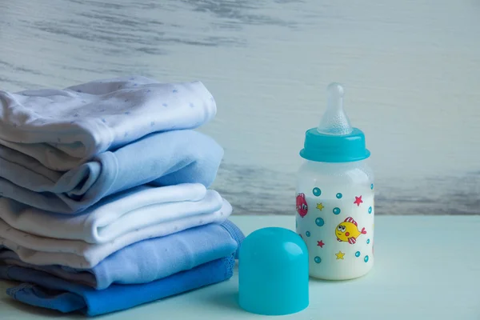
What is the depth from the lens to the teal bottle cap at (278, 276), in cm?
88.6
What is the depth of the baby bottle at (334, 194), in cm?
93.5
